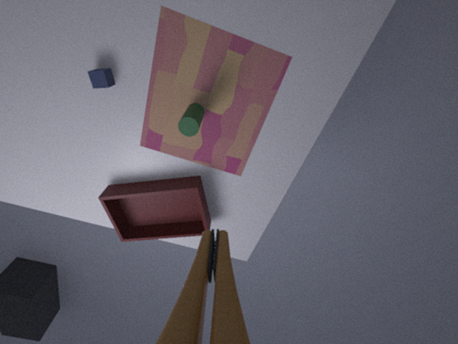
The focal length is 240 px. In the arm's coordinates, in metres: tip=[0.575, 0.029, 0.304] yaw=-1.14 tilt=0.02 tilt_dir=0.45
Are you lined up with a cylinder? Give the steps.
Cylinder: at (191, 120)
Spot straight below the gripper: (231, 78)
Error right in the picture ≈ -0.065 m
Error up in the picture ≈ -0.047 m
Picture right, in the arm's axes = (cos(yaw), sin(yaw)) = (cos(-1.14), sin(-1.14)) = (0.418, -0.909)
Picture up, in the arm's axes = (-sin(yaw), cos(yaw)) = (0.909, 0.418)
Move = error right · picture right + error up · picture up = -0.065 · (0.418, -0.909) + (-0.047) · (0.909, 0.418) = (-0.070, 0.039) m
New position = tip + move = (0.575, 0.029) + (-0.070, 0.039) = (0.505, 0.068) m
Length of the move = √((-0.070)² + 0.039²) = 0.080 m
Lined up (within 0.02 m)? 0.080 ≥ 0.02, so no
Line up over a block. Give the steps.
Block: at (101, 78)
Spot straight below the gripper: (231, 78)
Error right in the picture ≈ -0.220 m
Error up in the picture ≈ 0.011 m
Picture right, in the arm's axes = (cos(yaw), sin(yaw)) = (cos(-1.14), sin(-1.14)) = (0.418, -0.909)
Picture up, in the arm's axes = (-sin(yaw), cos(yaw)) = (0.909, 0.418)
Move = error right · picture right + error up · picture up = -0.220 · (0.418, -0.909) + 0.011 · (0.909, 0.418) = (-0.082, 0.205) m
New position = tip + move = (0.575, 0.029) + (-0.082, 0.205) = (0.493, 0.234) m
Length of the move = √((-0.082)² + 0.205²) = 0.221 m
Lined up before the move (within 0.02 m)? 0.221 ≥ 0.02, so no
